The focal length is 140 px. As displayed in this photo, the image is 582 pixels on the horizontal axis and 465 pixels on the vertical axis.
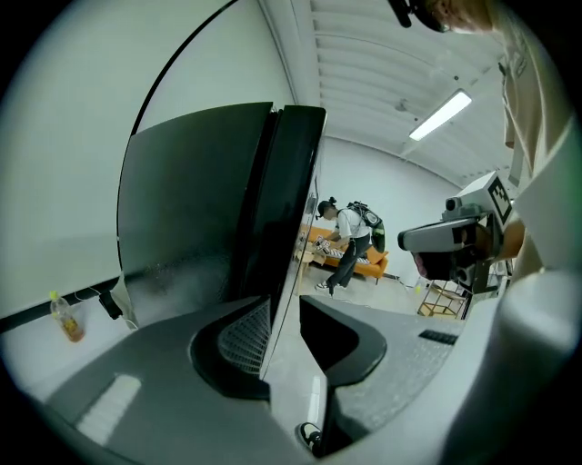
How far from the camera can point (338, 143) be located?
269.8cm

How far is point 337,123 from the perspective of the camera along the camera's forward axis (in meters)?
2.38

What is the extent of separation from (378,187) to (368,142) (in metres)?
1.04

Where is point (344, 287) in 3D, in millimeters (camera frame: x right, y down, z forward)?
(837, 902, 1945)

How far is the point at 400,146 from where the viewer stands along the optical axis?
7.591 ft

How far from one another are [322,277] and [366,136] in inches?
121.89

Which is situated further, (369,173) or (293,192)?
(369,173)

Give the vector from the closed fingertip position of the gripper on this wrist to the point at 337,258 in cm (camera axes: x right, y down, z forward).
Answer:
(79.3, 43.8, 209.1)

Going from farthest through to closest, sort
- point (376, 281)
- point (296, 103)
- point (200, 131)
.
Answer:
point (376, 281), point (296, 103), point (200, 131)

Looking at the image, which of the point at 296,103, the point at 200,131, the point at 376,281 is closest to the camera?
the point at 200,131

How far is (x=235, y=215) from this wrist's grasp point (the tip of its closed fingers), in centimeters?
8.5

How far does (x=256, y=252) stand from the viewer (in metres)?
0.12

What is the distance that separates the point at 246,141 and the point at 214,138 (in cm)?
3.6

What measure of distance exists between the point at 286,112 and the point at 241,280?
0.15 meters

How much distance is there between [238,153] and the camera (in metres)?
0.10

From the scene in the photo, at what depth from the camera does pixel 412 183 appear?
2.51m

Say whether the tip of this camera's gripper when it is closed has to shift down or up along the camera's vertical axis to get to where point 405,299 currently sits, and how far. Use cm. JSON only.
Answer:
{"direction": "down", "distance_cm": 123.7}

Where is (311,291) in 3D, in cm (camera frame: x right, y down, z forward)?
(28.3, 81.6, 170.1)

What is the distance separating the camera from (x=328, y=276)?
2.21 metres

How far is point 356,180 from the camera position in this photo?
8.969ft

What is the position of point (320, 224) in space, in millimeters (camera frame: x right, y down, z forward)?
(653, -93, 2883)

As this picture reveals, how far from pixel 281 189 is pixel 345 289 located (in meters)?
2.22

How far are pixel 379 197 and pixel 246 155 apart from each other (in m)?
3.35

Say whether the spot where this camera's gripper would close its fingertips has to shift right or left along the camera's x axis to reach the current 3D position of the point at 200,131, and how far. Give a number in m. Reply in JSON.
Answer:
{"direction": "left", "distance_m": 0.097}

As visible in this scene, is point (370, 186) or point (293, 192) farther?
point (370, 186)

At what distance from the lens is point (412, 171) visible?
2473 mm

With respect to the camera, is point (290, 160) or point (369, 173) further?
point (369, 173)
